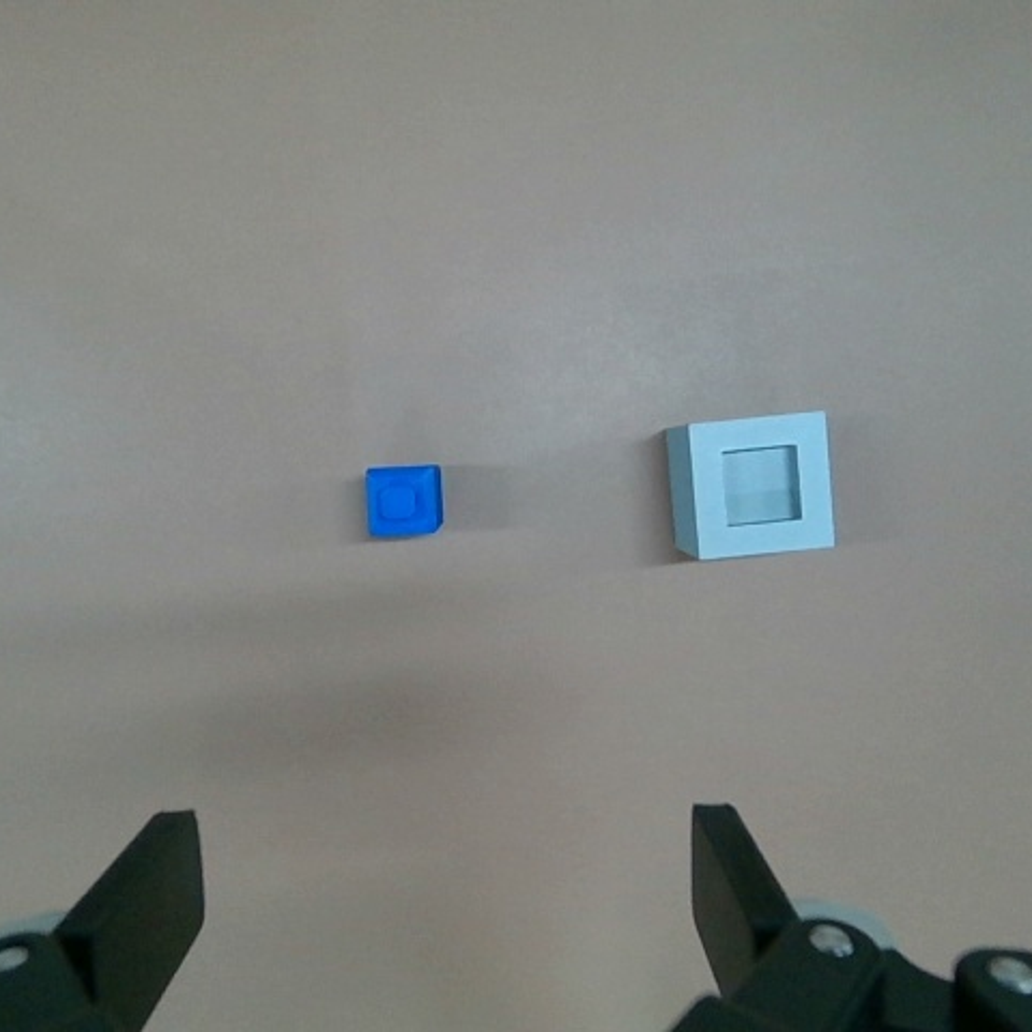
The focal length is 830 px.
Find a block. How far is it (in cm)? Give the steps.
Position in the image: (747, 478)
Edges: (745, 421), (757, 553)
Span in the image = sqrt((757 - 745)**2 + (553 - 421)**2) = 133 px
True span ~ 8.8 cm
Depth = focal length * true span / span in the image = 830 * 8.8 / 133 = 54.9 cm
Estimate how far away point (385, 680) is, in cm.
63.7
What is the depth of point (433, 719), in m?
0.639
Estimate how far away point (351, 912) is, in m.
0.650
